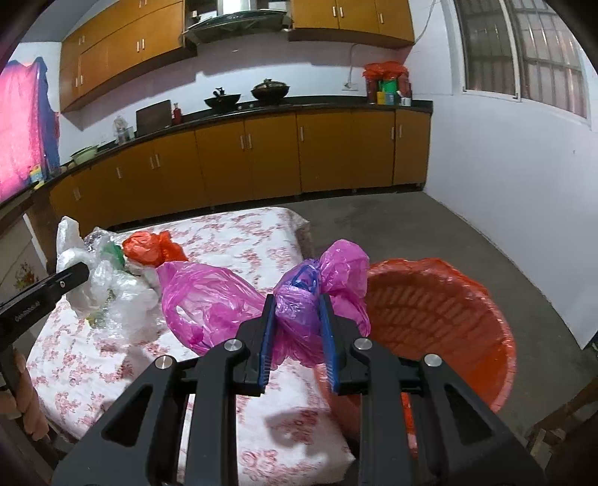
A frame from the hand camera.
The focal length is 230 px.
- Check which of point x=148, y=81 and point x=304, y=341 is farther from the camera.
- Point x=148, y=81 is further.
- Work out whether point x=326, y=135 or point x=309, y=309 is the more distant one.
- I'd go with point x=326, y=135.
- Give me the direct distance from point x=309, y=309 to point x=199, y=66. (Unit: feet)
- Straight line: 7.9 ft.
